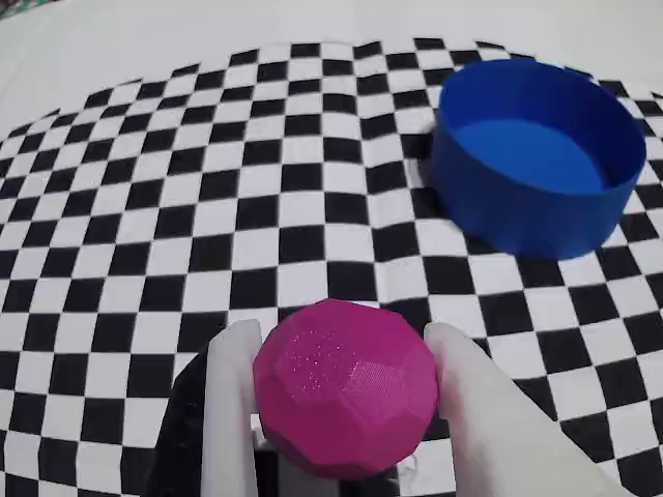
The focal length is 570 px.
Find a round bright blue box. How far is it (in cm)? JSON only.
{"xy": [540, 152], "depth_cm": 28.4}
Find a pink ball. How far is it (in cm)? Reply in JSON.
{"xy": [346, 377], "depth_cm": 9.8}
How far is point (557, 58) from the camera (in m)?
0.350
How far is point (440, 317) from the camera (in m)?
0.218
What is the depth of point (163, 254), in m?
0.240
